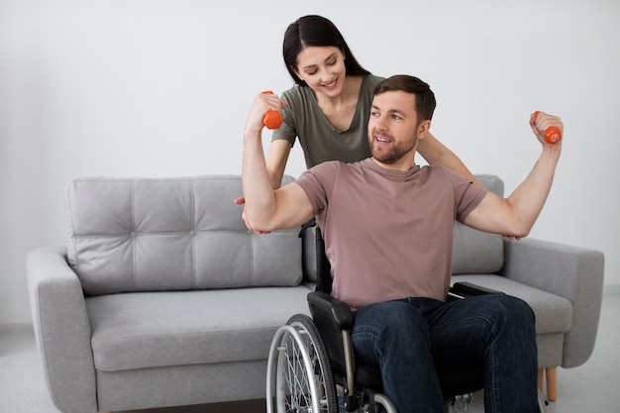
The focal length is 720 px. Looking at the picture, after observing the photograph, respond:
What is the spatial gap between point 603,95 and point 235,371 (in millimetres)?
3328

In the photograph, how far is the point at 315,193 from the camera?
1.98m

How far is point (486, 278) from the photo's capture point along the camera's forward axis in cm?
322

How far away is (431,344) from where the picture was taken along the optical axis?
1819mm

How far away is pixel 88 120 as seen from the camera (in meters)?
3.60

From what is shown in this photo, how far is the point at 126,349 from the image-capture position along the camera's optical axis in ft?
7.69

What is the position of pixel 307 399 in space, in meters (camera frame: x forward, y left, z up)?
(2.15, 0.01, -0.58)

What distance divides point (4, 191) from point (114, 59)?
2.77 ft

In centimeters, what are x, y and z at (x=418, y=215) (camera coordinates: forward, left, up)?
(200, -30, -2)

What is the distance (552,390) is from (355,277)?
1378 mm

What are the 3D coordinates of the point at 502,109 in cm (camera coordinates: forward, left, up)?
(436, -117, 59)

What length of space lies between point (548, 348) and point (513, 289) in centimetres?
28

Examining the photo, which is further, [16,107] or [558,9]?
[558,9]

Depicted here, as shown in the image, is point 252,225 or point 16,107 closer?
point 252,225

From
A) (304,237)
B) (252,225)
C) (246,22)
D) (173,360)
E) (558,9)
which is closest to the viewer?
(252,225)

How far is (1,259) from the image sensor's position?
11.7ft

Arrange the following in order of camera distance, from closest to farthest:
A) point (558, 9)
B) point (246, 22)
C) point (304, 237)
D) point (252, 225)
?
point (252, 225)
point (304, 237)
point (246, 22)
point (558, 9)

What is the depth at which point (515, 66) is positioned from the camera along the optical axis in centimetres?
438

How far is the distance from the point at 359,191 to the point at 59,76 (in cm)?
213

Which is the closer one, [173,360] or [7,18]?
[173,360]

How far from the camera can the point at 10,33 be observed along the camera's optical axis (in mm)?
3457

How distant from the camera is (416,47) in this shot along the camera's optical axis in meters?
4.13

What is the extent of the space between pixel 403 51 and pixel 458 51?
358 millimetres
